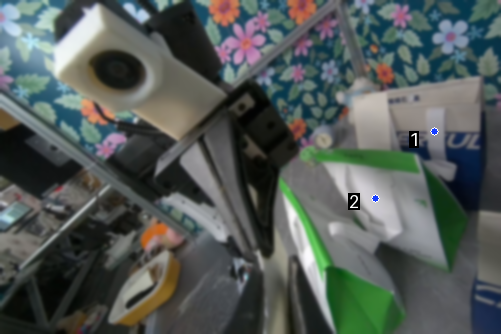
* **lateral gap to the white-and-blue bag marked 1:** 27.8 cm to the right.
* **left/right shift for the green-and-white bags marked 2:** 16.6 cm to the right.
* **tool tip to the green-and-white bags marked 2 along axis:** 19.2 cm.
